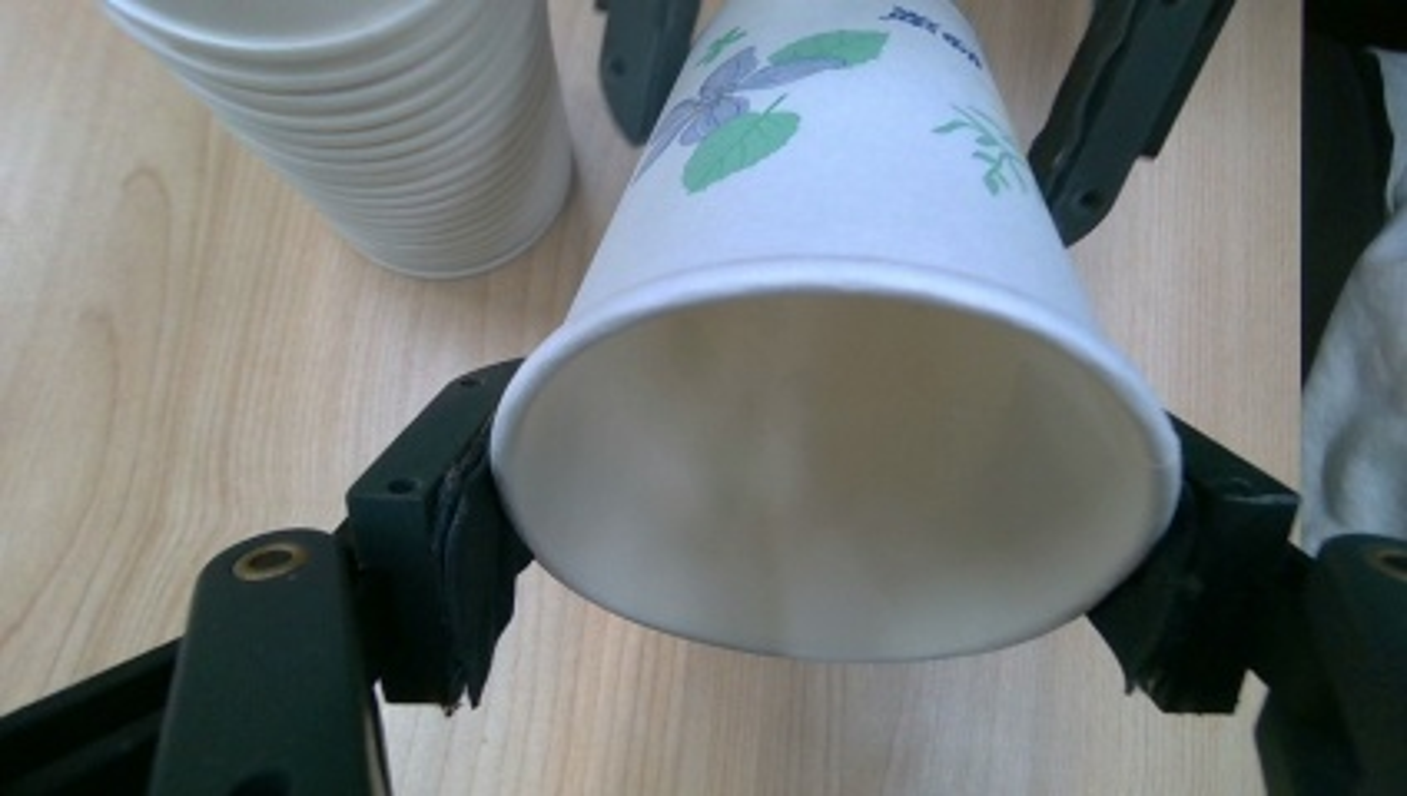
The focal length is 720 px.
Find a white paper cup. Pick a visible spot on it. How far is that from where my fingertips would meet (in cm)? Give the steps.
Where the fingertips would meet: pixel (764, 446), depth ≈ 11.4 cm
White paper cup: pixel (837, 442), depth ≈ 11.8 cm
Forward = object depth − fingertip depth = 11.8 − 11.4 = 0.4 cm
Right of the fingertips ≈ 1.2 cm
Down from the fingertips ≈ 0.0 cm
Distance = √(forward² + right² + down²) = √(0.4² + 1.2² + 0.0²) = 1.3 cm
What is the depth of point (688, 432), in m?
0.111
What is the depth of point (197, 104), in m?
0.206
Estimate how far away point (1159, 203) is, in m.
0.227
